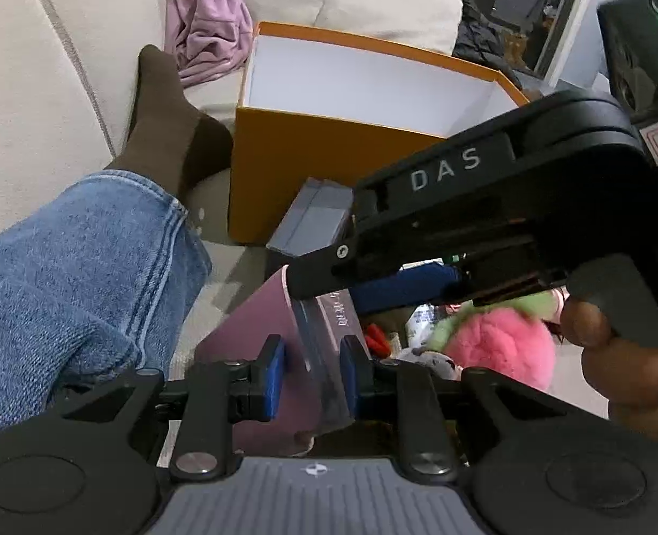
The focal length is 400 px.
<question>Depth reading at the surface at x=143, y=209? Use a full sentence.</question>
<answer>The camera is separated from the surface at x=143, y=209 by 22.2 centimeters.</answer>
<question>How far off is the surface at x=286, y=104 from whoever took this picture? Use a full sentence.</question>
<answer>In camera coordinates, the surface at x=286, y=104 has a depth of 41.9 centimeters.</answer>
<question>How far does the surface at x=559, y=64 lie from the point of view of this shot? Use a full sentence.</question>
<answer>The distance from the camera to the surface at x=559, y=64 comes out to 228.2 centimeters.</answer>
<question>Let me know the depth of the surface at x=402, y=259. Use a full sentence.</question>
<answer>Looking through the camera, the surface at x=402, y=259 is about 12.1 centimeters away.</answer>
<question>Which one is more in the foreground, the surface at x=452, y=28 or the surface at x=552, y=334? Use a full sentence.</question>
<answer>Of the surface at x=452, y=28 and the surface at x=552, y=334, the camera is closer to the surface at x=552, y=334.</answer>
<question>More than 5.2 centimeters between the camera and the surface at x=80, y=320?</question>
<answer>yes</answer>
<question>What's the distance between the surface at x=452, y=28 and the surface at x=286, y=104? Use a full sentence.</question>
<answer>The 3D distance between the surface at x=452, y=28 and the surface at x=286, y=104 comes to 38.4 centimeters.</answer>
